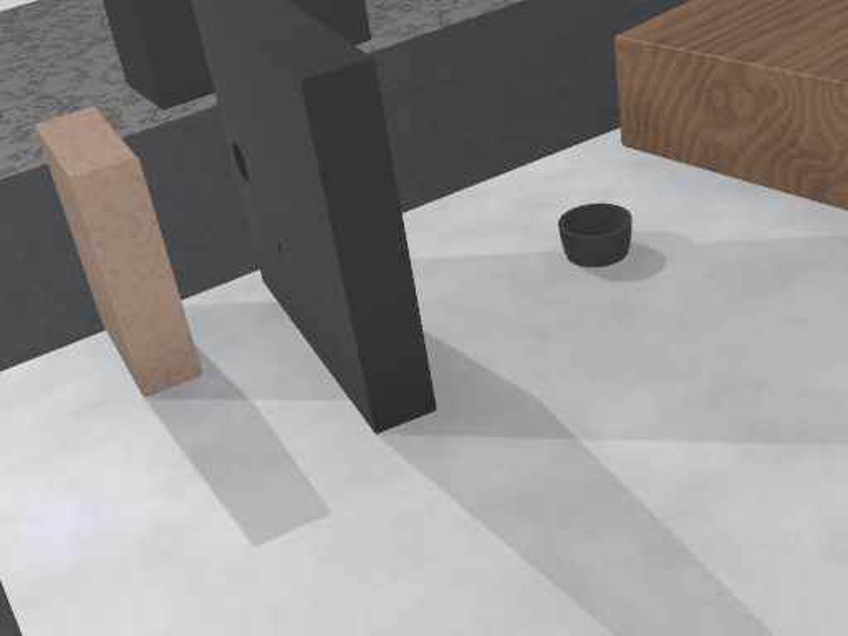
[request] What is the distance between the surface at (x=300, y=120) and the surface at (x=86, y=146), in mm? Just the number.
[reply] 111
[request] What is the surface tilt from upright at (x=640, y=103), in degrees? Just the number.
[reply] 0
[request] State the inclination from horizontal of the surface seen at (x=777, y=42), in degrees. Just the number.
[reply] 0
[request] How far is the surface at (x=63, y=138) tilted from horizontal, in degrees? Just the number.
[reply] 0
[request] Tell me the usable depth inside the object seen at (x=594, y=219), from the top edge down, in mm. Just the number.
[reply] 12
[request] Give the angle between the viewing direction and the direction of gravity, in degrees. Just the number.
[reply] 59
